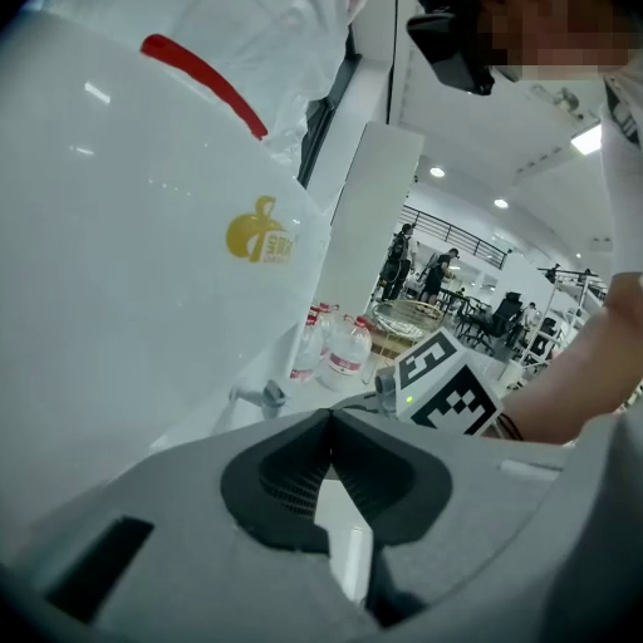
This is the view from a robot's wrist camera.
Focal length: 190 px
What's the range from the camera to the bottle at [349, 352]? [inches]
45.4 inches

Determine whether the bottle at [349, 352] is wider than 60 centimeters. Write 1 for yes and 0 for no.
0

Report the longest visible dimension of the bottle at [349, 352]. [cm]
50.4 centimeters

